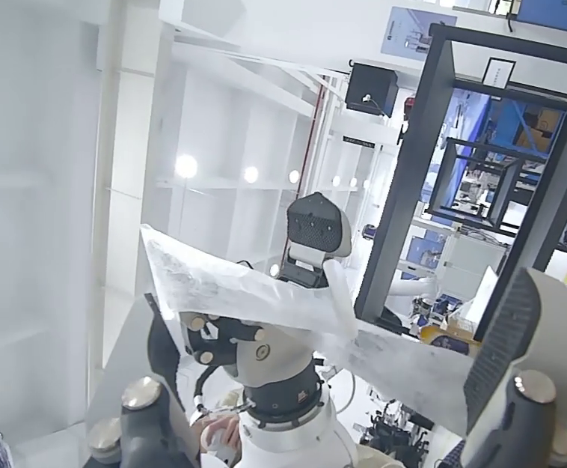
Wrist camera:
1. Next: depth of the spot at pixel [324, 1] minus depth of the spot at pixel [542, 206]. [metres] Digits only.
2.930
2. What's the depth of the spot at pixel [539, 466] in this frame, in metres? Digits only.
0.056
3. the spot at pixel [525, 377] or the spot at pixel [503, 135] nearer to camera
spot at pixel [525, 377]
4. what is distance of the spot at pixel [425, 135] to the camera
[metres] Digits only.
0.839
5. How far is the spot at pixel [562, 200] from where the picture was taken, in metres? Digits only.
0.616
